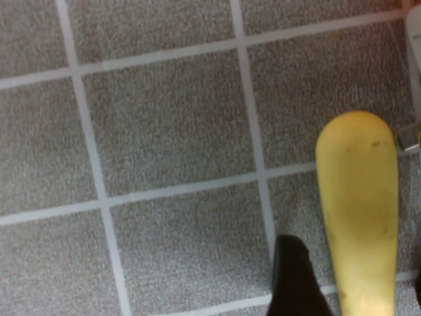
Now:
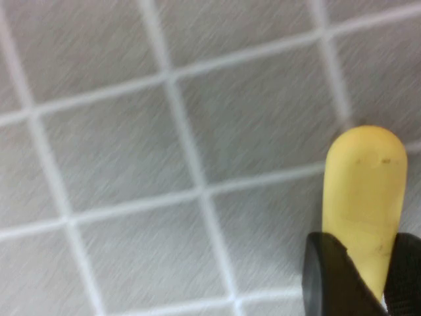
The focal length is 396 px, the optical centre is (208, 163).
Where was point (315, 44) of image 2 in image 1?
[229, 54]
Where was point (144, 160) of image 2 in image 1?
[40, 163]
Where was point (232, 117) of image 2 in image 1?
[141, 123]
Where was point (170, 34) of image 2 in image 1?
[77, 27]
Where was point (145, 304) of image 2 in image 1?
out of view
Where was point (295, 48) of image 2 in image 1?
[209, 56]
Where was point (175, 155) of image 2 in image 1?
[76, 160]
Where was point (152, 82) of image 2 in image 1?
[53, 78]
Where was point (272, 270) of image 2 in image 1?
[176, 287]
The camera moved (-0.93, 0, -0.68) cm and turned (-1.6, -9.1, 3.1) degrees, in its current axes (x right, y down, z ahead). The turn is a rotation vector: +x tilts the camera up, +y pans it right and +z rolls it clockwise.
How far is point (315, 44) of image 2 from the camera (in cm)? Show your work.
Match in image 1: (229, 54)
Lens distortion: small
Without the rotation = (229, 54) rotated by (1.6, 9.1, -3.1) degrees = (287, 37)
Disparity in x = 287 - 315 = -28 px
Pixels from centre = 287 - 208 = 79 px
Depth = (focal length * move right - pixels from centre * move ahead) / disparity = (396 * (-0.93) - 79 * (-0.68)) / (-28) = (-368.28 - (-53.72)) / (-28) = -314.56 / (-28) = 11.2 cm
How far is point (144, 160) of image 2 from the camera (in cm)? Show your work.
Match in image 1: (40, 163)
Lens distortion: small
Without the rotation = (40, 163) rotated by (1.6, 9.1, -3.1) degrees = (110, 159)
Disparity in x = 110 - 144 = -34 px
Pixels from centre = 110 - 208 = -98 px
Depth = (focal length * move right - pixels from centre * move ahead) / disparity = (396 * (-0.93) - (-98) * (-0.68)) / (-34) = (-368.28 - 66.64) / (-34) = -434.92 / (-34) = 12.8 cm
